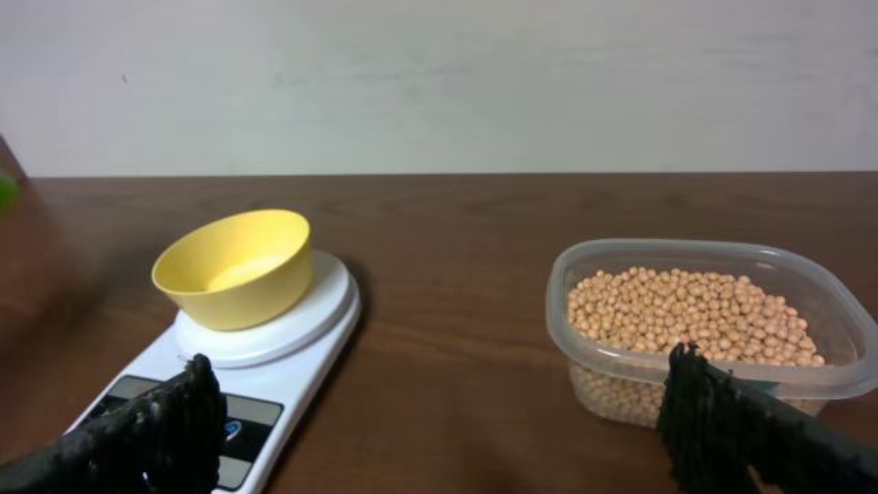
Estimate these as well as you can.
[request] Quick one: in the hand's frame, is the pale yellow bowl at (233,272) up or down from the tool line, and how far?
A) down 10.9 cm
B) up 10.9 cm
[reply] A
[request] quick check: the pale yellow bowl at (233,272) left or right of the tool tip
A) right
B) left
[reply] B
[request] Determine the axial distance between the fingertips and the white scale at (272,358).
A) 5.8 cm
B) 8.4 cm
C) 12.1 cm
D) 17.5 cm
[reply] D
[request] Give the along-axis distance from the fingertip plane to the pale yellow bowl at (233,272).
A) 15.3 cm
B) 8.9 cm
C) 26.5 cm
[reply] C
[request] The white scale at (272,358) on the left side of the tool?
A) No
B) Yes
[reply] B
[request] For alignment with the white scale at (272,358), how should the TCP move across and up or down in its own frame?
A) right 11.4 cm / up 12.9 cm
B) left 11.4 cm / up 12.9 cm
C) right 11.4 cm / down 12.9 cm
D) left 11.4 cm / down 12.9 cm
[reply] D
